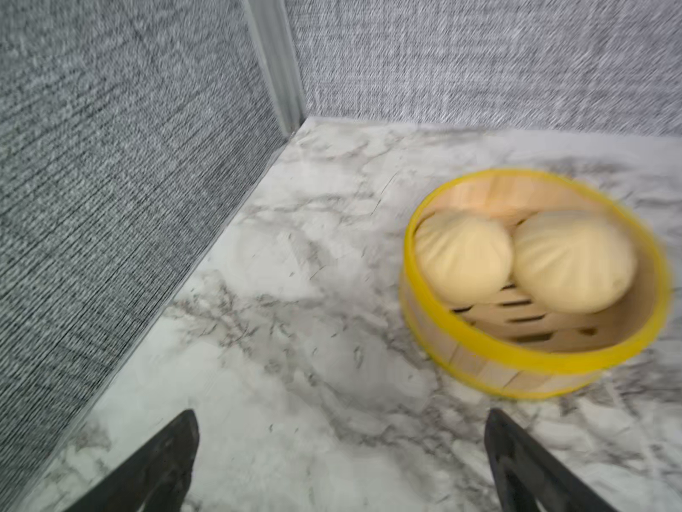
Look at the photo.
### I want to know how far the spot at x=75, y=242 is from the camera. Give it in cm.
26.5

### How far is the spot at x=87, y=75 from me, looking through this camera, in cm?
25.1

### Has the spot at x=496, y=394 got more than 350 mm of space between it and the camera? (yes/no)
No

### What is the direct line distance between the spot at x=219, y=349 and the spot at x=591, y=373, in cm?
25.9

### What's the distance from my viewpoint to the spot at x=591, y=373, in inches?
6.1

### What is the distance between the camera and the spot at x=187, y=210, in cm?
34.3

